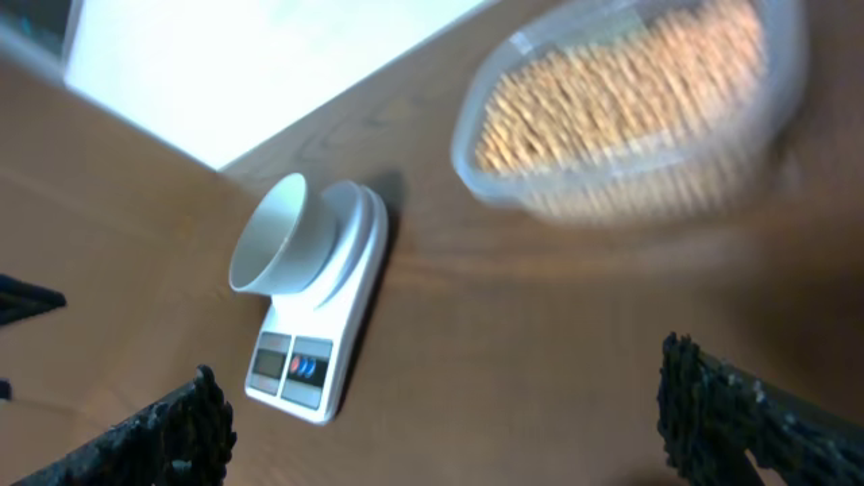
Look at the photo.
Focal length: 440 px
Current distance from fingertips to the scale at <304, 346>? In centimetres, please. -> 31.4 cm
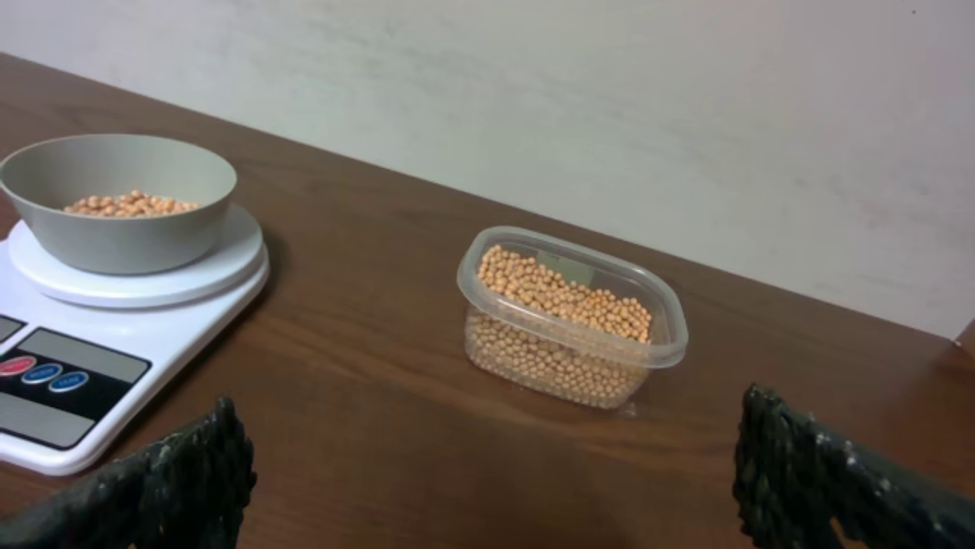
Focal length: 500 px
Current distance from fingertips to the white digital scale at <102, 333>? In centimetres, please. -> 27.4 cm
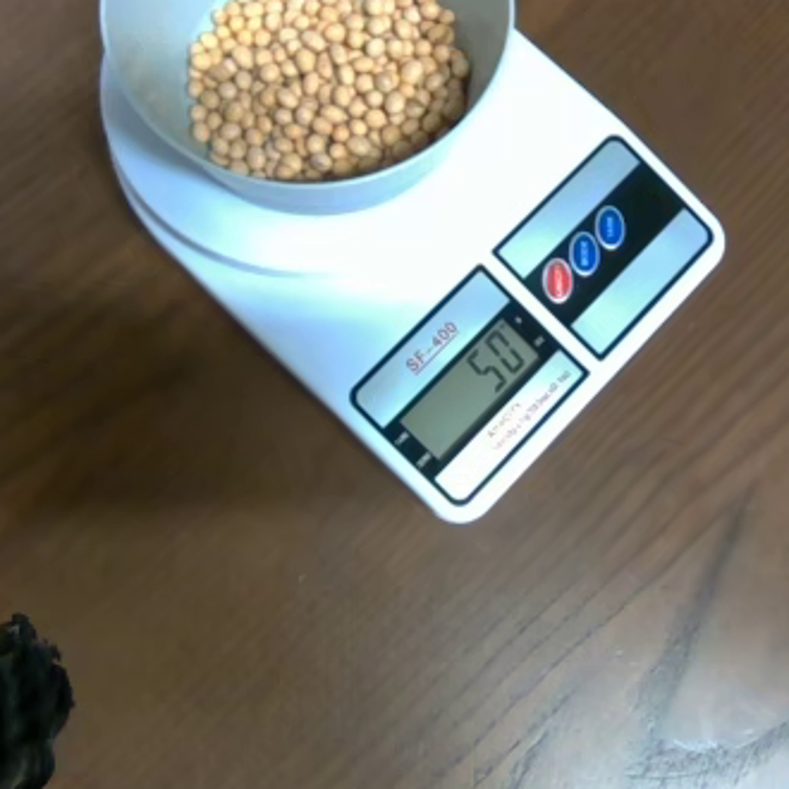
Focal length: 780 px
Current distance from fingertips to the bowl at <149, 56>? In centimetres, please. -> 21.5 cm
